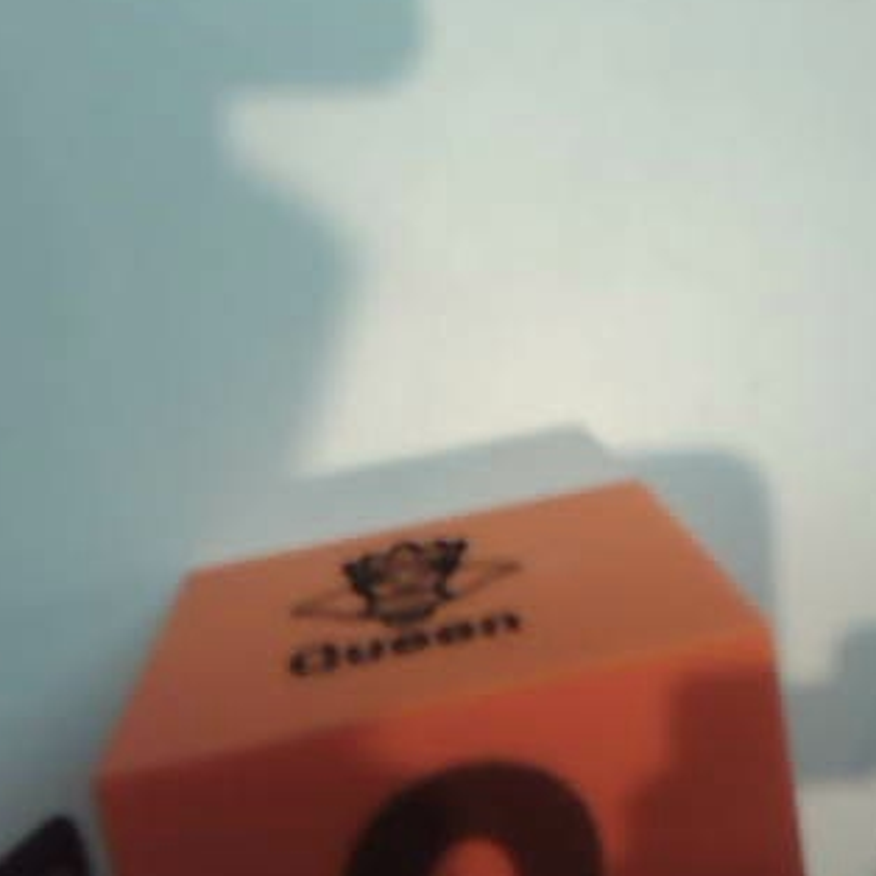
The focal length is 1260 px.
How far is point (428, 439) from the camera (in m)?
0.141
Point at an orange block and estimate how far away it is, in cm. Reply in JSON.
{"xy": [453, 771], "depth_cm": 9.0}
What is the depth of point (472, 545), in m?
0.128
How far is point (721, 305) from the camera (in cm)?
14.5
